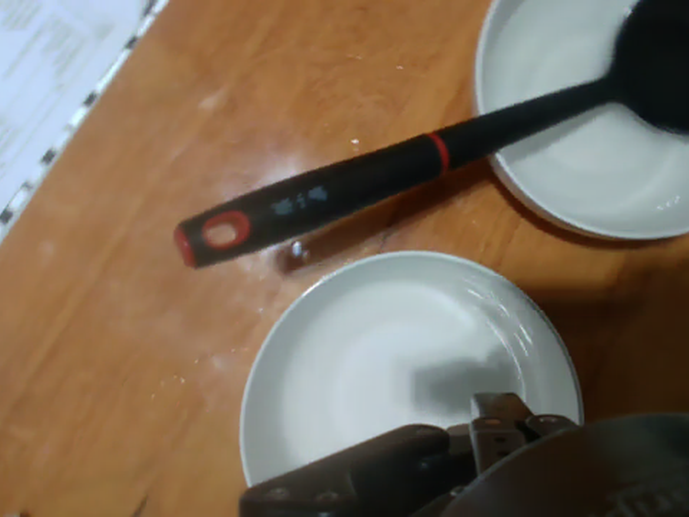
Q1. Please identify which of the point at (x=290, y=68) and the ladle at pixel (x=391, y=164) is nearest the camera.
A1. The ladle at pixel (x=391, y=164)

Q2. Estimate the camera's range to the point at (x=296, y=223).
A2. 28.5 centimetres

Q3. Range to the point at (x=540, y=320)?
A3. 34.1 centimetres

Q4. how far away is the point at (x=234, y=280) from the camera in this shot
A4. 42.9 centimetres

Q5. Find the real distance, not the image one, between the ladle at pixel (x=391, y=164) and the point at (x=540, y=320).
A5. 12.0 centimetres

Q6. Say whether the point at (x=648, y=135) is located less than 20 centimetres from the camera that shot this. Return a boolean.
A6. False

